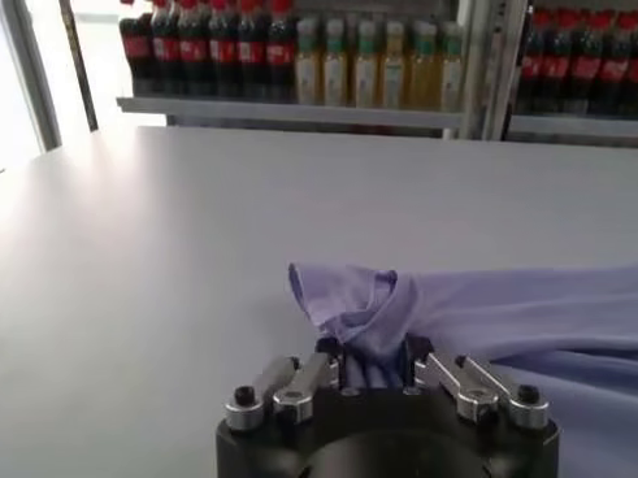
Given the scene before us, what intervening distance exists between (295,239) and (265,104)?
81.2cm

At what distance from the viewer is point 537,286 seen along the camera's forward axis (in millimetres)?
279

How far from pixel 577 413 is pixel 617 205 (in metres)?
0.291

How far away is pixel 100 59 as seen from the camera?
1.692m

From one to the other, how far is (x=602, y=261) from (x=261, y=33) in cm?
95.0

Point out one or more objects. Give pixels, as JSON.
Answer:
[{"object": "cloth", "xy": [378, 318]}]

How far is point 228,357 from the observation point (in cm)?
23.6

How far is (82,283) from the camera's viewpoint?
0.964ft

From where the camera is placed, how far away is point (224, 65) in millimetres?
1074

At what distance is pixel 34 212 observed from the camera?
38.4cm

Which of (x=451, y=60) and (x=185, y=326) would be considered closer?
(x=185, y=326)

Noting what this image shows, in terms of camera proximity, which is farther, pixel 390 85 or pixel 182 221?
pixel 390 85

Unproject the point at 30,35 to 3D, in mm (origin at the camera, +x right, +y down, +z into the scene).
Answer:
(-1066, -752, 1659)

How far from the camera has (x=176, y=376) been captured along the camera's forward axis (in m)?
0.225

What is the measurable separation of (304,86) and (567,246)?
2.833 feet

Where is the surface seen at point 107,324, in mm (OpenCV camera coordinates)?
(-124, 50, 259)

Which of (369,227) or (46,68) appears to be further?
(46,68)

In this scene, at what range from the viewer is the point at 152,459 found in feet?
0.605
